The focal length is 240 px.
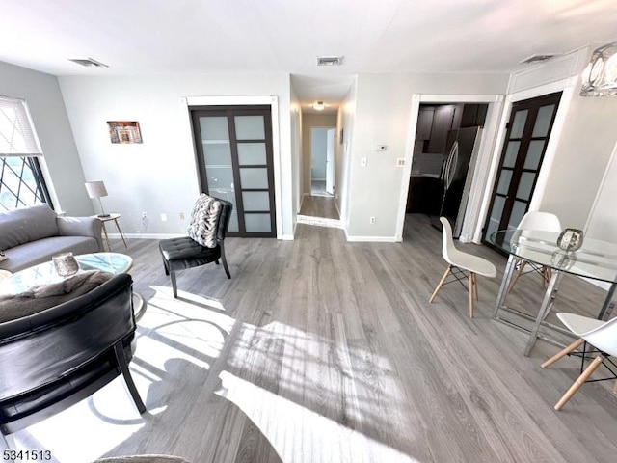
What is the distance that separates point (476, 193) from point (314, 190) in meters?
5.53

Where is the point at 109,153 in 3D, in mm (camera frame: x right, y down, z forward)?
(-3031, -1181, 3645)

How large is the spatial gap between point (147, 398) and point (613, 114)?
4569 mm

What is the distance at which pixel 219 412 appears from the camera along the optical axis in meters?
1.37

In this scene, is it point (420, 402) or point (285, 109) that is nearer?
point (420, 402)

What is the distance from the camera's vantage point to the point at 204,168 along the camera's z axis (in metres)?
3.83

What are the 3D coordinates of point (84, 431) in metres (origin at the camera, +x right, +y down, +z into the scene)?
(-1.19, 1.06, 1.27)

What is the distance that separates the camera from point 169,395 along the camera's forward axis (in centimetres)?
146

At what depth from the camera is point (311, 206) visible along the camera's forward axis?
633 centimetres

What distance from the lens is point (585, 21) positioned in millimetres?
1904

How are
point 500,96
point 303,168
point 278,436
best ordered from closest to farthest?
point 278,436 → point 500,96 → point 303,168

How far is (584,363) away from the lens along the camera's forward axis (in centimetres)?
170

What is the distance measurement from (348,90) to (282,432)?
466 cm

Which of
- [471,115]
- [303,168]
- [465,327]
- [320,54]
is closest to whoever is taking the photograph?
[465,327]

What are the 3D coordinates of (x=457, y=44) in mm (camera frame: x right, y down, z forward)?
(1464, -1834, 2354)

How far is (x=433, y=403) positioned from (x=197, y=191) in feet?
12.5

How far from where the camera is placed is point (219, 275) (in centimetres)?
286

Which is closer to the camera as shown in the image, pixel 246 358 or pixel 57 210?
pixel 246 358

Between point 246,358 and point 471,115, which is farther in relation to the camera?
point 471,115

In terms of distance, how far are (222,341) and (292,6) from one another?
8.45ft

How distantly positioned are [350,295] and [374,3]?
2419 mm

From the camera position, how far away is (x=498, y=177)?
140 inches

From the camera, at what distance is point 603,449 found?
1.19 meters
